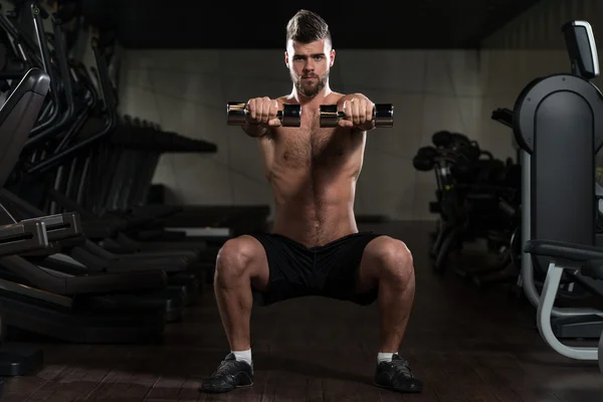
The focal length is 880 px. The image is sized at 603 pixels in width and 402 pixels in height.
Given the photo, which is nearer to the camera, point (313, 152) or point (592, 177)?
point (313, 152)

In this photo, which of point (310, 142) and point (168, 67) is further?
point (168, 67)

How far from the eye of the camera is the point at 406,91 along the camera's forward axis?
39.6 feet

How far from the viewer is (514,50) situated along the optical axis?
10219 millimetres

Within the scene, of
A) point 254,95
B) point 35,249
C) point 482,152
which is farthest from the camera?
point 254,95

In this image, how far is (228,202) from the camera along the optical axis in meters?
12.3

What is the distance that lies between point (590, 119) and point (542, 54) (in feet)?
18.7

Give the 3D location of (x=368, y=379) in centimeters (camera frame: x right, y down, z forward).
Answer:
(21, 57, 281)

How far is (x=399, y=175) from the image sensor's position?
12.1 m

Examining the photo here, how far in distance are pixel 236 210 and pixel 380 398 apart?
7450 millimetres

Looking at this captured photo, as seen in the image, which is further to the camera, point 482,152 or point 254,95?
point 254,95

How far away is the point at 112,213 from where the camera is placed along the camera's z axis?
5355 mm

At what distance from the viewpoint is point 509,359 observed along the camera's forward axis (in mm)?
3139

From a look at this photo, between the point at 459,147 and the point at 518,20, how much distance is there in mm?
4143

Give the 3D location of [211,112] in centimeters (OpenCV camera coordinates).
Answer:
(-124, -122, 1209)

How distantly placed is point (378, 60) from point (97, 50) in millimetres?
7288

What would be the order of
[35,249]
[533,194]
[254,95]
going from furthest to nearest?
[254,95]
[533,194]
[35,249]

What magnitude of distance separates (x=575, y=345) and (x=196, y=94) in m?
9.29

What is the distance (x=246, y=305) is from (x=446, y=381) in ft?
2.26

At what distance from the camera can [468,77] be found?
12.1 metres

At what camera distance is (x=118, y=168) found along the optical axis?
5711mm

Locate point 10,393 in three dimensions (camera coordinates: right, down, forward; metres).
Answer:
(-0.86, 0.57, 2.60)

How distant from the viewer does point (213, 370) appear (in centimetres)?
296
